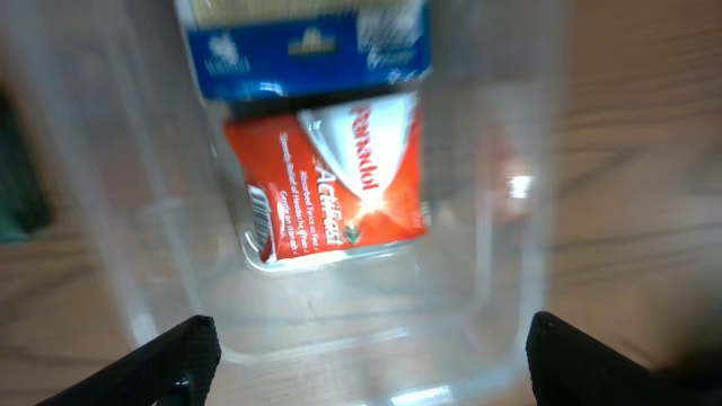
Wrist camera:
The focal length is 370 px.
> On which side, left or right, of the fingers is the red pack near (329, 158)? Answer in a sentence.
Relative to the end effector, the red pack near (329, 158) falls on the left.
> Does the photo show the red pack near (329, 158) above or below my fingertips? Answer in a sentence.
In the photo, the red pack near (329, 158) is above the fingertips.
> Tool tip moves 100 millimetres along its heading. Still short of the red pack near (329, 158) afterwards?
No.
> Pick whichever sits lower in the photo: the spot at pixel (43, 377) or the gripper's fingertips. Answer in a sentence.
The spot at pixel (43, 377) is lower in the photo.
